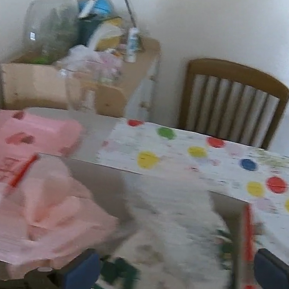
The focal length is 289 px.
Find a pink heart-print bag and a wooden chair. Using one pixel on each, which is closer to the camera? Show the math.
Pink heart-print bag: at (26, 136), depth ≈ 49.1 cm
Wooden chair: at (234, 105), depth ≈ 119.3 cm
Comparison: 49.1 < 119.3
Answer: pink heart-print bag
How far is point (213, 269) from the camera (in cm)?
27.2
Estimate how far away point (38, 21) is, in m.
0.54
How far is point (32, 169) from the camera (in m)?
0.27
